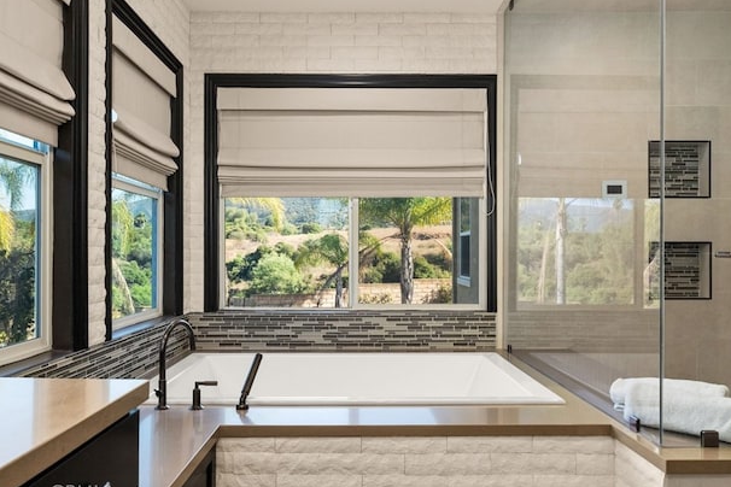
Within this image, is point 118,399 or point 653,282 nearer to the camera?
point 118,399

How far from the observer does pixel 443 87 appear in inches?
137

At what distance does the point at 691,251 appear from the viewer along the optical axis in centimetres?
273

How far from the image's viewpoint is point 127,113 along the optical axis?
2.54m

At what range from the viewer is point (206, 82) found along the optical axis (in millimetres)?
3451

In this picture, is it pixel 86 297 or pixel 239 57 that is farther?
pixel 239 57

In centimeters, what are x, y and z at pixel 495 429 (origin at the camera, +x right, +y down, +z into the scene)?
(45, 65, 205)

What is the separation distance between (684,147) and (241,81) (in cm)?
235

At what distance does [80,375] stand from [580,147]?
85.1 inches

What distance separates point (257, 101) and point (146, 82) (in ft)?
2.36

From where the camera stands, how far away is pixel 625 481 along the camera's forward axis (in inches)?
78.3

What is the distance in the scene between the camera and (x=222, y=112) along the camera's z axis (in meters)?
3.47

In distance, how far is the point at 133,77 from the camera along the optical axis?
2686 millimetres

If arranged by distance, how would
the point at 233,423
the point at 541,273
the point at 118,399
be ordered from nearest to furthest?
1. the point at 118,399
2. the point at 233,423
3. the point at 541,273

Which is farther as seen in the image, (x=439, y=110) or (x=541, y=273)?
(x=439, y=110)

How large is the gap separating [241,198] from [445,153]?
1.24 metres

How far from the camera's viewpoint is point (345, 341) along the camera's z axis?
344 centimetres

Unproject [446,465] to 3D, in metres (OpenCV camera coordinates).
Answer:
(0.28, 0.77, 2.04)

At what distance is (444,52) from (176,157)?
5.40 feet

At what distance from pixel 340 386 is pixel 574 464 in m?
1.50

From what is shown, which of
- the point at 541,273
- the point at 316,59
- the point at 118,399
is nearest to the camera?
the point at 118,399

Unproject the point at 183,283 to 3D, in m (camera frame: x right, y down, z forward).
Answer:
(-1.04, 0.23, 3.37)

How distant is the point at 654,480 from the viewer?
71.2 inches
